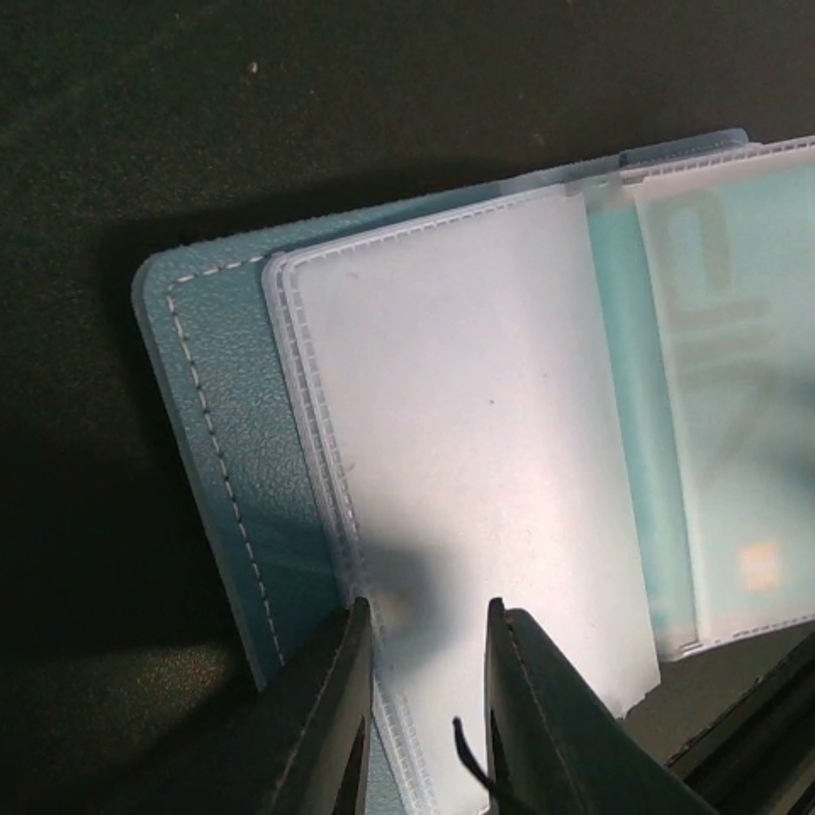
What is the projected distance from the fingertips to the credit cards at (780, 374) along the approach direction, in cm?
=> 4.5cm ahead.
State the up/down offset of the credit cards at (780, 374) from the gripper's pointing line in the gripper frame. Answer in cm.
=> Estimate: 2.4cm up.
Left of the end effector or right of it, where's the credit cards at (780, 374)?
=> The answer is right.
